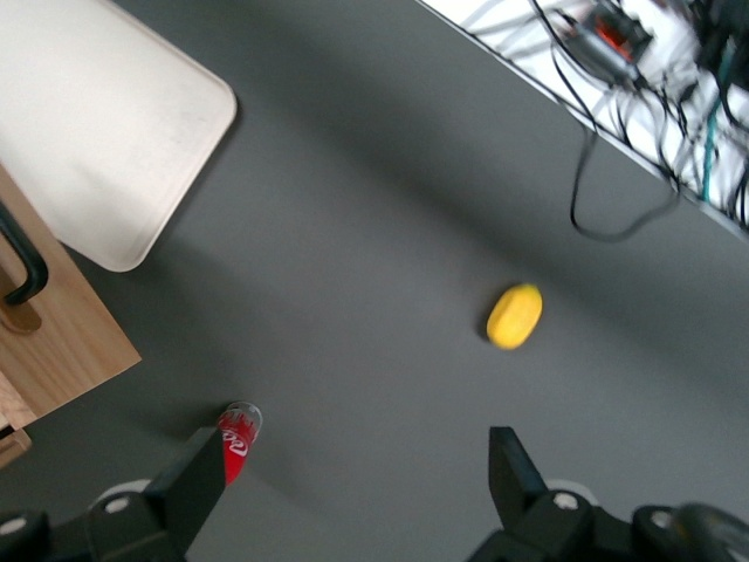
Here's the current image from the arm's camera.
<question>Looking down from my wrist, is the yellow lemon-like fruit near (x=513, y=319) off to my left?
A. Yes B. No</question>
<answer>B</answer>
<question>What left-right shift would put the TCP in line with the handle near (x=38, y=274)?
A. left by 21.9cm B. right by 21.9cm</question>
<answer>A</answer>
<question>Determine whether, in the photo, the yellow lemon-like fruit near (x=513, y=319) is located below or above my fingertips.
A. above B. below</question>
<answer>A</answer>
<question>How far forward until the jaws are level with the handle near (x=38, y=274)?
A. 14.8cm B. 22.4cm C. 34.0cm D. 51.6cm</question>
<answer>A</answer>
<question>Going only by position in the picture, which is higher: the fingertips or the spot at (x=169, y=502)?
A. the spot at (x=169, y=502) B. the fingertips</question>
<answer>B</answer>
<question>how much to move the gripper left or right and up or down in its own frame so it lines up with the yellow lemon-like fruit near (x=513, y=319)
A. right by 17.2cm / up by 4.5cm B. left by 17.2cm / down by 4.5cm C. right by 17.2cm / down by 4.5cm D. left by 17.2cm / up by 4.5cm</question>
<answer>C</answer>
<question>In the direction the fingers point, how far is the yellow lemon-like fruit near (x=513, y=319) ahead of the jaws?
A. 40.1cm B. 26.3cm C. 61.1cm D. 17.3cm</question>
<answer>A</answer>
